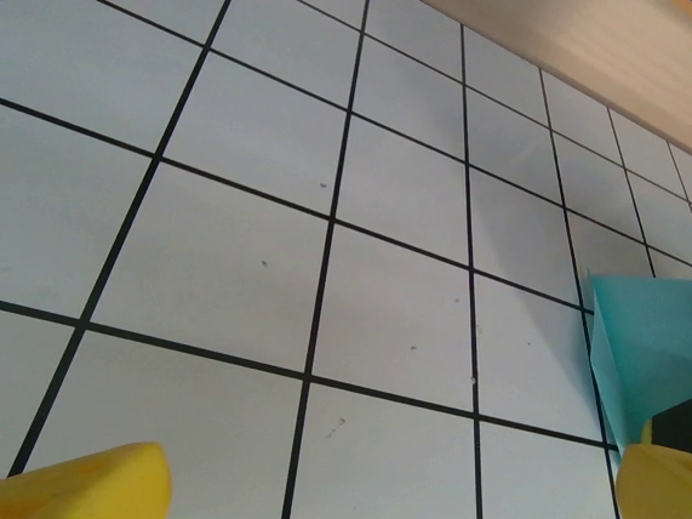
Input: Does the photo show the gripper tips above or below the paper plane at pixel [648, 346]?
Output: Below
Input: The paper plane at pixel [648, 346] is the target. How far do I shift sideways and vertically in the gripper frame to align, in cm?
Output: 18.1 cm to the right; 10.8 cm down
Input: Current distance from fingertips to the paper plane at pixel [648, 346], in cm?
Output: Approx. 29.9 cm
